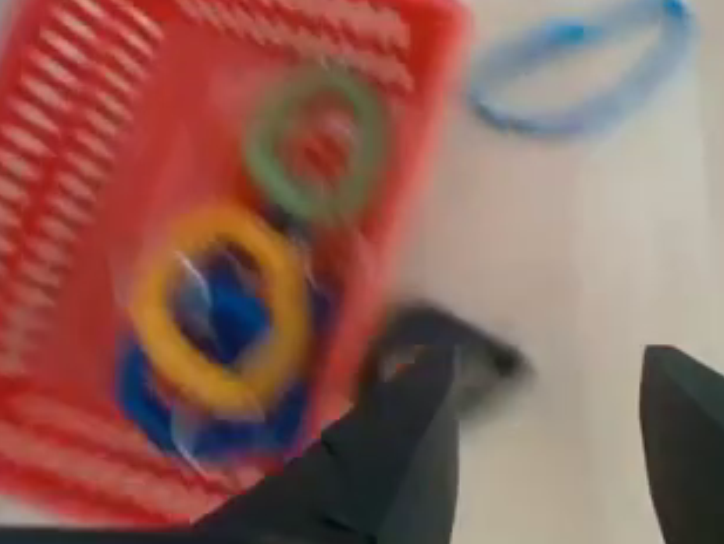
How much distance separates the camera from pixel (235, 442)?
Answer: I'd say 0.220 m.
What distance separates pixel (497, 481) from the camera?
Answer: It's about 0.233 m away.
Could you work out the distance between pixel (235, 442) and pixel (636, 404)?
Answer: I get 0.120 m.
